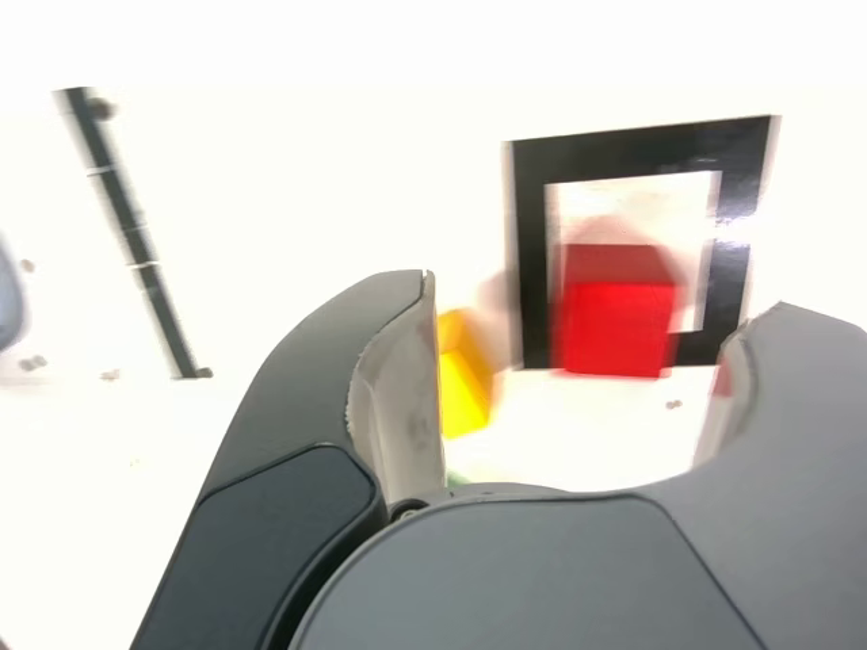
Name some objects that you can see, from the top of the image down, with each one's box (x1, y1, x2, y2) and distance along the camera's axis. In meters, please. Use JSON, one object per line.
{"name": "red cube", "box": [554, 244, 677, 378], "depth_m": 0.191}
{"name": "yellow block", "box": [438, 310, 493, 439], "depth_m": 0.228}

